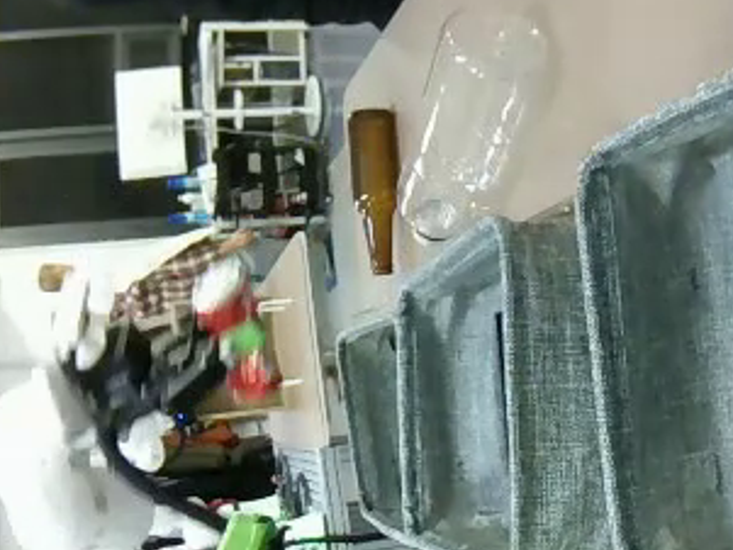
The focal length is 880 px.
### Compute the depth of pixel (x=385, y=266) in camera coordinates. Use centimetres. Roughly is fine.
102

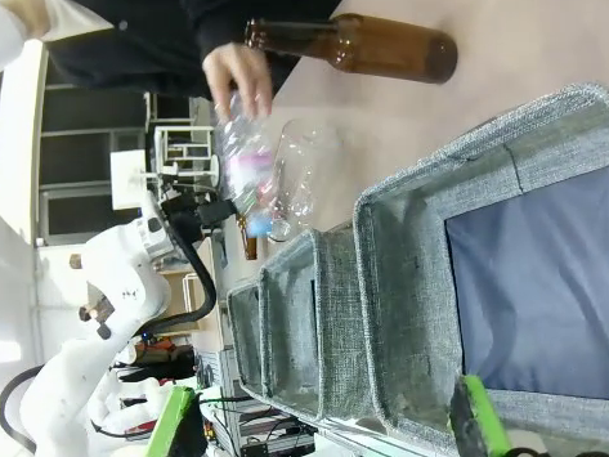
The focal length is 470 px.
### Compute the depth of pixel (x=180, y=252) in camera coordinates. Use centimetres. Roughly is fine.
80

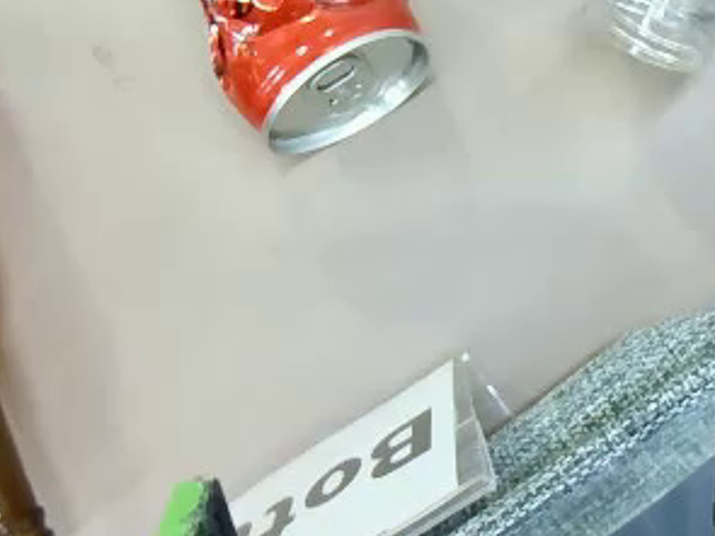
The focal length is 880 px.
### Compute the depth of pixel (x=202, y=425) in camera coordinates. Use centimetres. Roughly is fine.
27

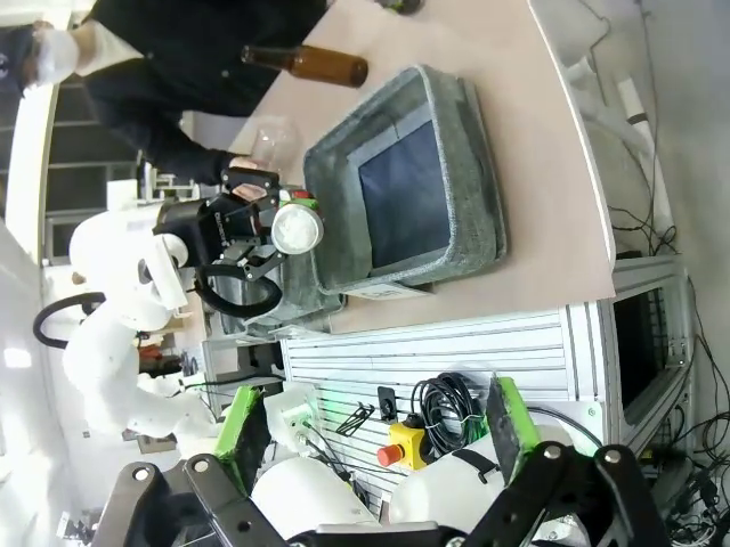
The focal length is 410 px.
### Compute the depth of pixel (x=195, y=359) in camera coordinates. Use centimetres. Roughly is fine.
263

